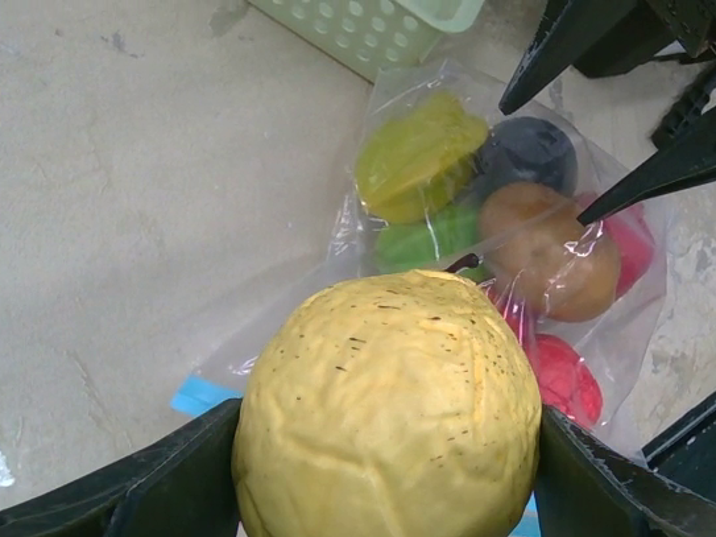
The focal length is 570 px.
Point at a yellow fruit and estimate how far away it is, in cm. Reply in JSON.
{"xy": [383, 467], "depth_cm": 10.6}
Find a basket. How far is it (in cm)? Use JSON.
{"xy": [379, 33], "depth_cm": 32.6}
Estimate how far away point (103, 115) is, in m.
0.307
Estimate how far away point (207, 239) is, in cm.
31.7
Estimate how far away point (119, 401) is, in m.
0.286
